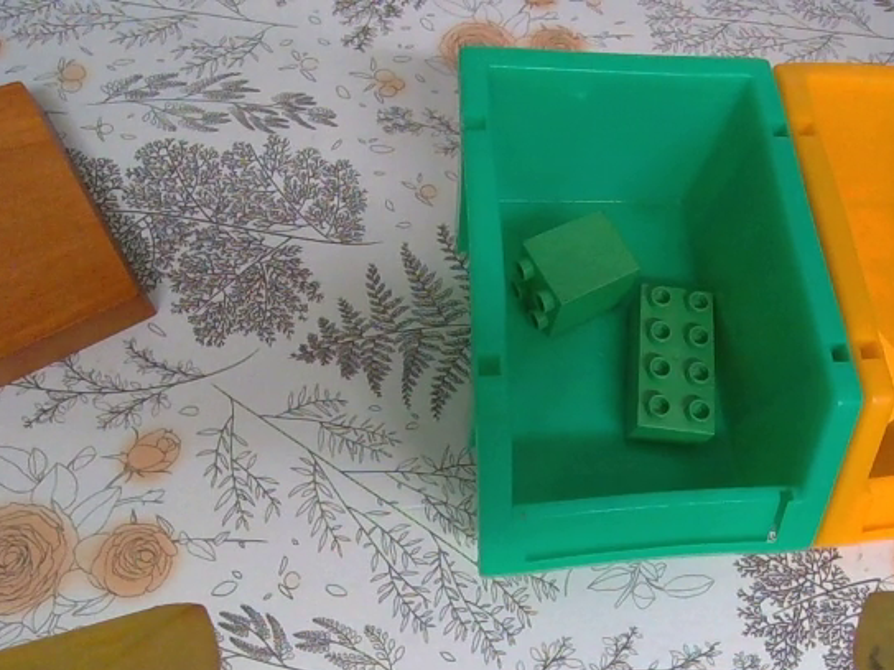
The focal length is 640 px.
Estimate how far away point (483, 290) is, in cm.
19.8
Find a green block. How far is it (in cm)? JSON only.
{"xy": [577, 270], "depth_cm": 25.6}
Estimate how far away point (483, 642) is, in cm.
23.6
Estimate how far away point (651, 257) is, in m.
0.296
